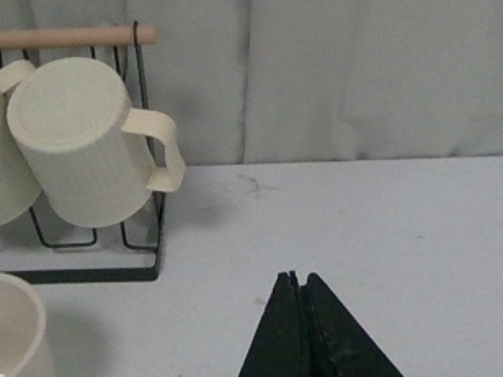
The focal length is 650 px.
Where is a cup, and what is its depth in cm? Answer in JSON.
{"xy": [79, 131], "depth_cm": 39.2}
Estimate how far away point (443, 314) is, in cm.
46.0
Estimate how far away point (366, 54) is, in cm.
54.0
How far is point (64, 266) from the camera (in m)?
0.501
